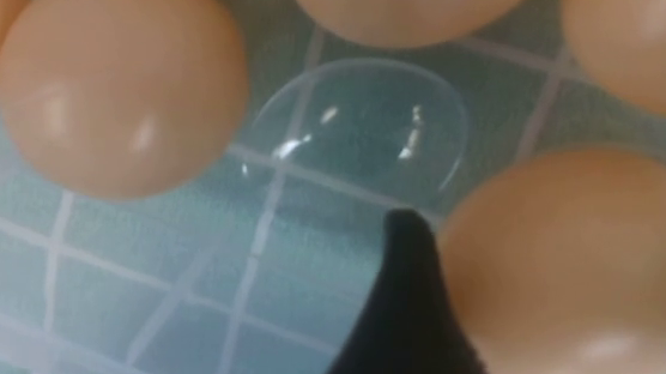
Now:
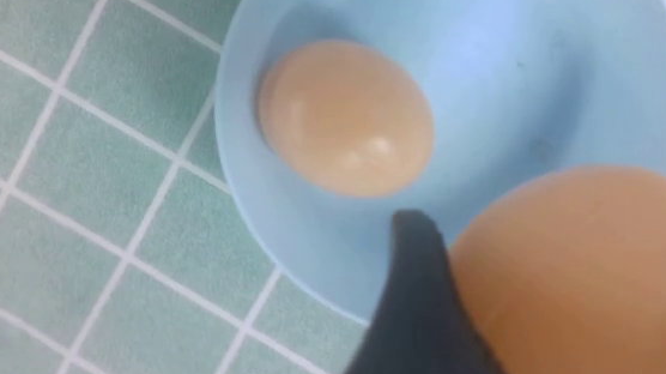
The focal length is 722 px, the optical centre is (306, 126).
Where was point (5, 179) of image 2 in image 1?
out of view
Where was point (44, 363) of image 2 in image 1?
out of view
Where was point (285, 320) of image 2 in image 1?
out of view
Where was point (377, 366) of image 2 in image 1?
on the gripper
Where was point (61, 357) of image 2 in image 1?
out of view
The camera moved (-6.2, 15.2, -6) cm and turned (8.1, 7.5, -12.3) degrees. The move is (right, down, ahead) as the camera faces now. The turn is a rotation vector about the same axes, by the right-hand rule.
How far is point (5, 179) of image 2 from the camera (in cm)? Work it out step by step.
Same point in image 1: out of view, so can't triangulate
Depth by eye: about 25.4 cm
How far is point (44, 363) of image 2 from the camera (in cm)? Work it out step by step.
Same point in image 1: out of view, so can't triangulate
Depth by eye: about 26.1 cm
